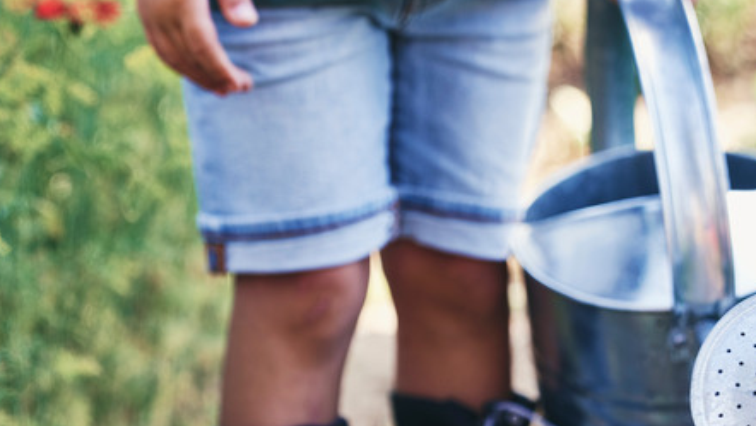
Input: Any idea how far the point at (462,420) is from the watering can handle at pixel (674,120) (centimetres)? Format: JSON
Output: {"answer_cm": 30.2}
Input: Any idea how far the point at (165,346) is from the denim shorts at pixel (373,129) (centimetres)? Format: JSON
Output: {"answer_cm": 55.5}
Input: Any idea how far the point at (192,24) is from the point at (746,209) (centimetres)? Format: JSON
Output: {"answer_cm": 42.4}
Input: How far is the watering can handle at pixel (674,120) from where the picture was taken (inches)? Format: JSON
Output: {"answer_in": 40.5}
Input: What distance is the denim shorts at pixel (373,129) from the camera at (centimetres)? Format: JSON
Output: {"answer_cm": 111.7}
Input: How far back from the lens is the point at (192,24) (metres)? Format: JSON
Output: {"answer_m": 0.988}
